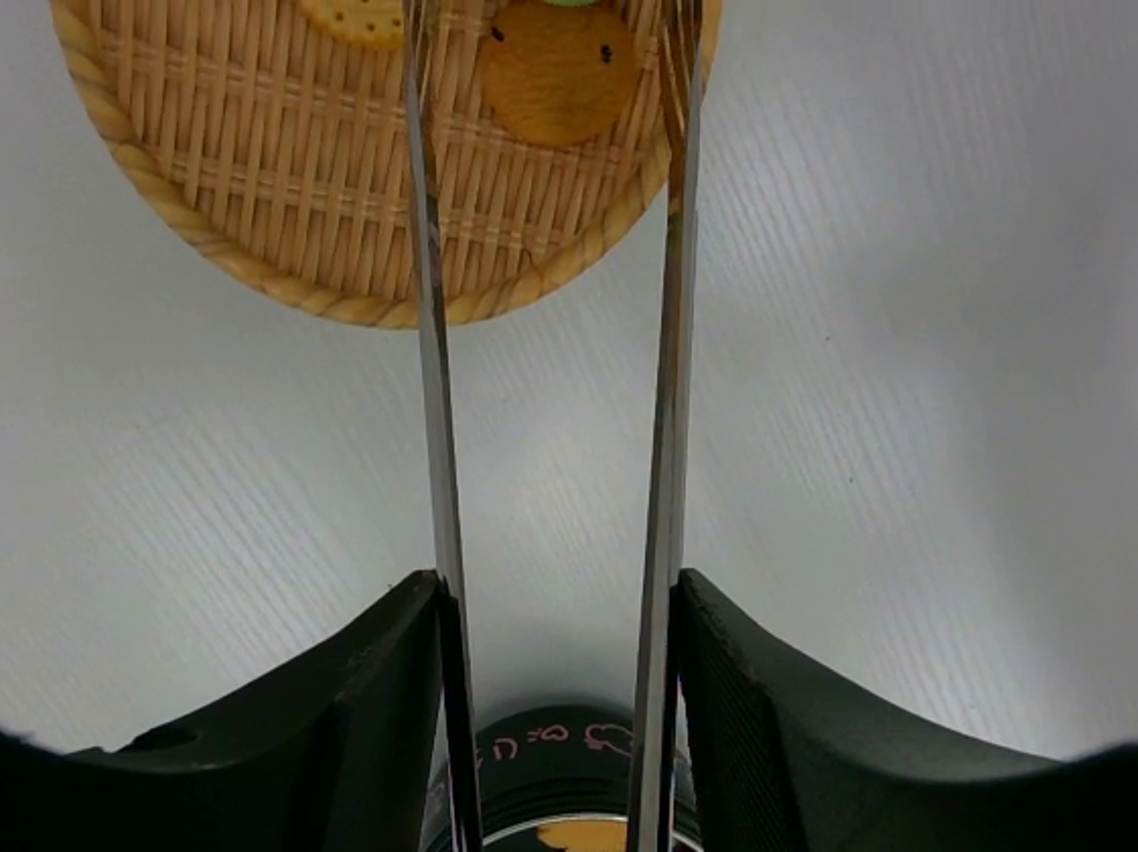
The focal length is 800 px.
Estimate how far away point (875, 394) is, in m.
0.279
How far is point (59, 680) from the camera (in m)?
0.300
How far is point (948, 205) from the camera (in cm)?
25.8
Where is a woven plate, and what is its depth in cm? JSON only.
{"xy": [256, 203], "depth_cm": 23.1}
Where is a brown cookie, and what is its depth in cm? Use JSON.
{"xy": [556, 86], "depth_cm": 22.1}
